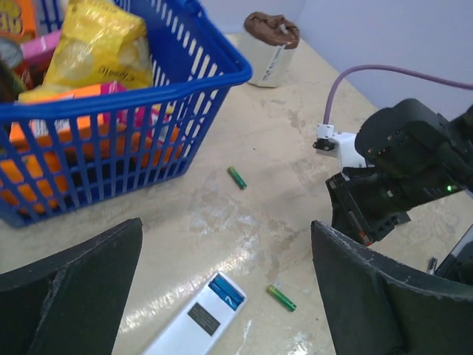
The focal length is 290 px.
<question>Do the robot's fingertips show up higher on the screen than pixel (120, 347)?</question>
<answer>Yes.</answer>
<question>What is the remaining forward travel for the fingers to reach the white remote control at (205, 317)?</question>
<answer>Something like 1.9 centimeters.</answer>
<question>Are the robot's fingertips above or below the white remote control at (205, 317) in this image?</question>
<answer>The robot's fingertips appear above the white remote control at (205, 317) in the image.</answer>
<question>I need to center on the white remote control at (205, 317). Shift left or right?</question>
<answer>Hmm, left.</answer>
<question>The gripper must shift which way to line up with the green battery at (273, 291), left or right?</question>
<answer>Looks like right.</answer>
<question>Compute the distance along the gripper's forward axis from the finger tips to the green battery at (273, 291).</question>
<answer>6.1 centimeters ahead.</answer>
